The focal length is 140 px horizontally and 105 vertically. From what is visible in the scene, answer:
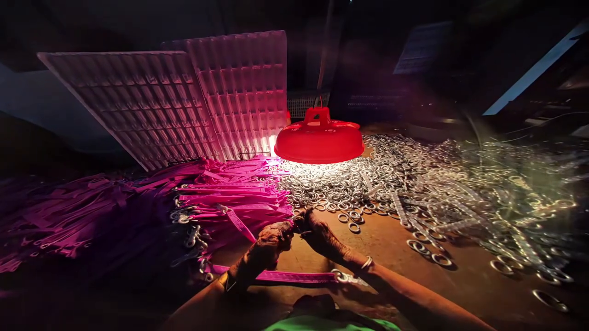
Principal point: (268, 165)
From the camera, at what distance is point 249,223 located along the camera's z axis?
1.361 ft

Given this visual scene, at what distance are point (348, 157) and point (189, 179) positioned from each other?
24.03 inches

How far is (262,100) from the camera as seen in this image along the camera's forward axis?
0.510 m

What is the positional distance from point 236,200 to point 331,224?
0.286 m

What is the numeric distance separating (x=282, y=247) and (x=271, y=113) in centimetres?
55.6

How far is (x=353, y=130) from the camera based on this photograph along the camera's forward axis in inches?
15.52

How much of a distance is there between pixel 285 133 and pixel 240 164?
0.297 m

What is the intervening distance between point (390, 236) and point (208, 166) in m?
0.694

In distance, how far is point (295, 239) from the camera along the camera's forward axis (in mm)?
391

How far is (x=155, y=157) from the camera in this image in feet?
2.057

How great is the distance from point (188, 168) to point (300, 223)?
22.04 inches

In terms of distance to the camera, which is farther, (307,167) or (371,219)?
(307,167)

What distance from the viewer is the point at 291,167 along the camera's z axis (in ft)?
1.965

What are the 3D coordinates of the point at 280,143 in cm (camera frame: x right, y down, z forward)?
(3.8, -8.8, 43.6)

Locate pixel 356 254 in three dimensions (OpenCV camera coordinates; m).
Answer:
(0.160, 0.214, 0.257)

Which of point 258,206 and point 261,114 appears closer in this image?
point 258,206

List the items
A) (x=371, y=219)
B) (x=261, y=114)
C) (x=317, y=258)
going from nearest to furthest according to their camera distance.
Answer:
(x=317, y=258), (x=371, y=219), (x=261, y=114)

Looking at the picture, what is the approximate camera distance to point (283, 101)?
524mm

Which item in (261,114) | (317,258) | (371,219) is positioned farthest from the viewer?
(261,114)

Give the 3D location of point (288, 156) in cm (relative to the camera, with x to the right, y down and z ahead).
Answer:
(5.7, -3.0, 40.5)

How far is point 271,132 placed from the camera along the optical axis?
1.962 feet

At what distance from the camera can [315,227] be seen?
282mm
